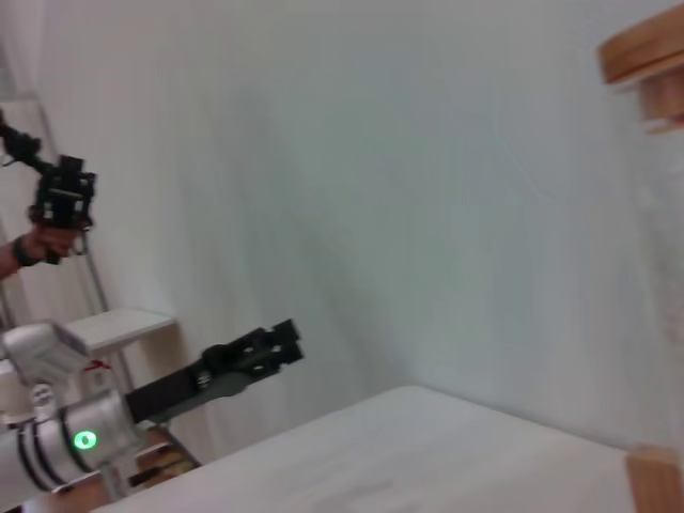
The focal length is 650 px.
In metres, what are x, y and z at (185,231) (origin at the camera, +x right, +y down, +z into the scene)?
(-0.390, -0.064, 1.544)

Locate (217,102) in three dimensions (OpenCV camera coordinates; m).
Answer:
(-0.240, -0.284, 1.183)

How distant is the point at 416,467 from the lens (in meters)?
0.610

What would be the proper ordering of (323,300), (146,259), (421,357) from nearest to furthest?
(421,357) → (323,300) → (146,259)

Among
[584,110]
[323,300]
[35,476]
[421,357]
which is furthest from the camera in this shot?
[323,300]

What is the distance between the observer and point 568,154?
0.558 metres

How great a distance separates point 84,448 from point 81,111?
1965mm

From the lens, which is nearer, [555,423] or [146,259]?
[555,423]

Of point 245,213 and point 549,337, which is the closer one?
point 549,337

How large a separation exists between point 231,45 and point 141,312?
1229mm

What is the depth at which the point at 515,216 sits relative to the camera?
0.626 metres

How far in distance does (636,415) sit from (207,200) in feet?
3.268

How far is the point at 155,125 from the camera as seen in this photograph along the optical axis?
1.541 meters

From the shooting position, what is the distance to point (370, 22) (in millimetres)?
745

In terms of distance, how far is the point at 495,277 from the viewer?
670mm

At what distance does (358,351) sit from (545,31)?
0.549 metres

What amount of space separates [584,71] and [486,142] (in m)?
0.127

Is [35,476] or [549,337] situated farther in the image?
[549,337]

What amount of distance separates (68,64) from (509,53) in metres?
1.983

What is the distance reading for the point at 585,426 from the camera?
0.616 metres

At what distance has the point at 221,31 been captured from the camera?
1091 mm

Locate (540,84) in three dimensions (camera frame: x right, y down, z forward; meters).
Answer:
(0.165, -0.150, 0.565)

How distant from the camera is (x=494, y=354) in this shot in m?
0.701
